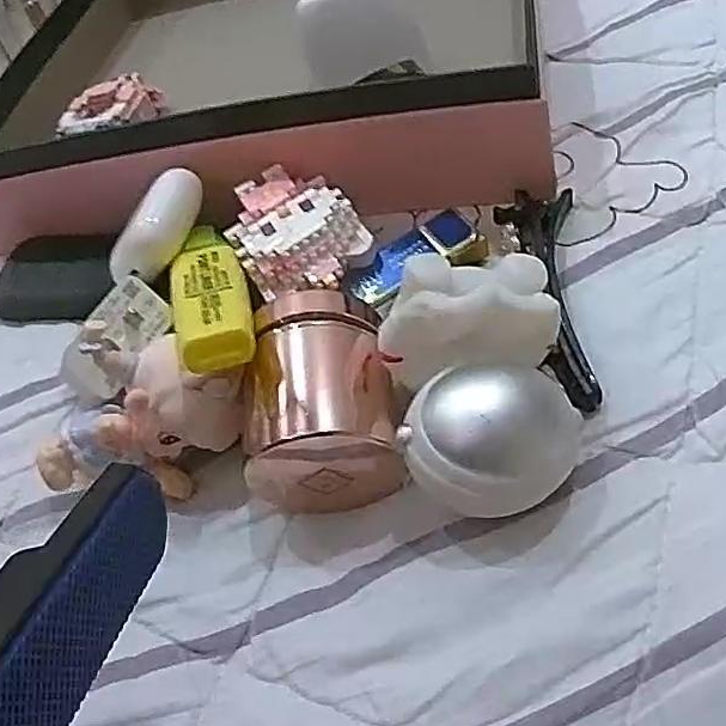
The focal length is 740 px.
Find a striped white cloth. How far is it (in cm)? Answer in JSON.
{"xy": [603, 642], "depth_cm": 17.0}
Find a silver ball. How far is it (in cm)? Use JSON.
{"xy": [492, 439], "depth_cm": 18.2}
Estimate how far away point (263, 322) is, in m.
0.214
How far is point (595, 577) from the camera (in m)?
0.183
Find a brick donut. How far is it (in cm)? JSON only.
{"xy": [115, 107], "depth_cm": 34.1}
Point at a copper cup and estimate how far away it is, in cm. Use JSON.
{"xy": [318, 409], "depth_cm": 19.3}
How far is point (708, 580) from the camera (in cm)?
17.6
